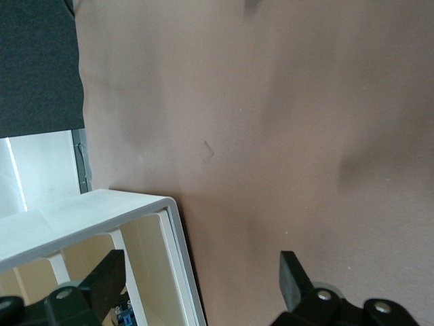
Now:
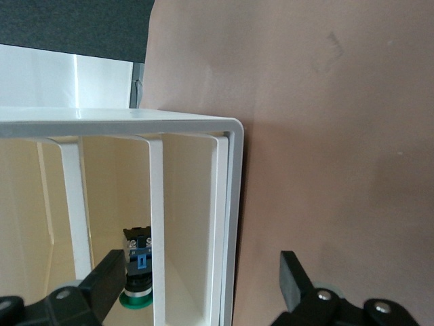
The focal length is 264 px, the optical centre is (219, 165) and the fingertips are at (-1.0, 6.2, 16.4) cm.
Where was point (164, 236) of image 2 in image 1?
[139, 294]
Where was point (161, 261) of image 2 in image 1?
[142, 315]
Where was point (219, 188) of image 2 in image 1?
[170, 246]
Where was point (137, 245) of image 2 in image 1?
[121, 309]
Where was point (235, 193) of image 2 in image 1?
[183, 246]
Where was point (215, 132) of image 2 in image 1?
[157, 209]
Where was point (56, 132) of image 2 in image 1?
[47, 251]
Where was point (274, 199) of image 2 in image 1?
[208, 244]
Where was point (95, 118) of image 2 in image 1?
[69, 230]
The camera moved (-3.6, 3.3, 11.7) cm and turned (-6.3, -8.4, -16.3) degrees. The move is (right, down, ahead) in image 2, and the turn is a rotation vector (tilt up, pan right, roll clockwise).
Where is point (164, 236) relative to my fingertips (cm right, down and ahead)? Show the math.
Match in image 1: (139, 294)
Lens distortion: small
With the camera's turn undone = (139, 294) rotated by (6.3, 8.4, 16.3) degrees = (156, 236)
Parallax in x = 156 - 164 = -8 px, too small to triangulate
Depth by eye ≈ 25.4 cm
Right of the camera = (x - centre x) · depth / focal length = (164 - 219) · 25.4 / 264 = -5.3 cm
Down from the camera = (y - centre y) · depth / focal length = (236 - 165) · 25.4 / 264 = 6.8 cm
Offset = (right, down, depth) - fingertips = (-5.3, 6.8, 25.4) - (-1.0, 6.2, 16.4) = (-4.3, 0.6, 9.0) cm
Between the fingers? no
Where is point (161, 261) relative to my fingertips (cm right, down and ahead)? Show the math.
Match in image 1: (142, 315)
Lens distortion: small
With the camera's turn undone = (142, 315) rotated by (6.3, 8.4, 16.3) degrees = (153, 255)
Parallax in x = 153 - 161 = -8 px, too small to triangulate
Depth by eye ≈ 25.9 cm
Right of the camera = (x - centre x) · depth / focal length = (161 - 219) · 25.9 / 264 = -5.7 cm
Down from the camera = (y - centre y) · depth / focal length = (261 - 165) · 25.9 / 264 = 9.4 cm
Offset = (right, down, depth) - fingertips = (-5.7, 9.4, 25.9) - (-1.0, 6.2, 16.4) = (-4.7, 3.2, 9.5) cm
Between the fingers? no
